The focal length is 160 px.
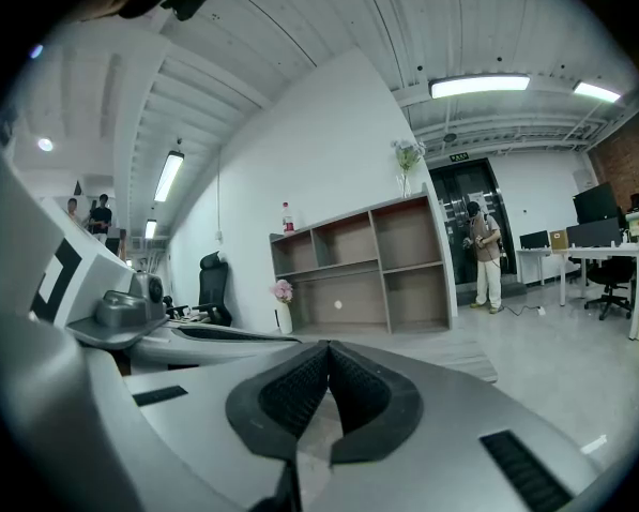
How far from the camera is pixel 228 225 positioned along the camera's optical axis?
5.036 ft

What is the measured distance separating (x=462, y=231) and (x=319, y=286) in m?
2.93

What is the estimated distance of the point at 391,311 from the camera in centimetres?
66.8

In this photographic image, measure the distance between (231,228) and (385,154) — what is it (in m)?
1.45

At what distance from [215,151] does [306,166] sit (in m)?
1.79

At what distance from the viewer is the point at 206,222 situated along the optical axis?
186.9cm

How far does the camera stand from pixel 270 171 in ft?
3.93

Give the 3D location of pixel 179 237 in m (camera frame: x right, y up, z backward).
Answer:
(-2.782, 0.407, -2.663)

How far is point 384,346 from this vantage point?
519 mm

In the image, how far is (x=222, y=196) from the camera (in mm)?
1639

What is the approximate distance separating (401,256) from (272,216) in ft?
3.01

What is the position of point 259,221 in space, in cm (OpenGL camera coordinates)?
(-48.1, 28.1, -125.3)

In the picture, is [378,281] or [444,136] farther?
[444,136]

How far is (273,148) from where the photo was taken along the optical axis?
3.910ft

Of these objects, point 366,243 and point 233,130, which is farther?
point 233,130

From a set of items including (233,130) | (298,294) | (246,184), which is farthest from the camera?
(233,130)

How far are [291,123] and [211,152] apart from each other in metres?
1.51

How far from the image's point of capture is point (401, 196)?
27.23 inches

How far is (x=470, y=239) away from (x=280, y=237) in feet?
10.27

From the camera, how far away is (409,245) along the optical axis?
68.8 cm

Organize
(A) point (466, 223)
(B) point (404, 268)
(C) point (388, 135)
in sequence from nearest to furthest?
(B) point (404, 268) < (C) point (388, 135) < (A) point (466, 223)

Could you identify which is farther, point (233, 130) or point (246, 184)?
point (233, 130)

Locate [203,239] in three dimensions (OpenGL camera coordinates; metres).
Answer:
(-1.523, 0.234, -1.894)
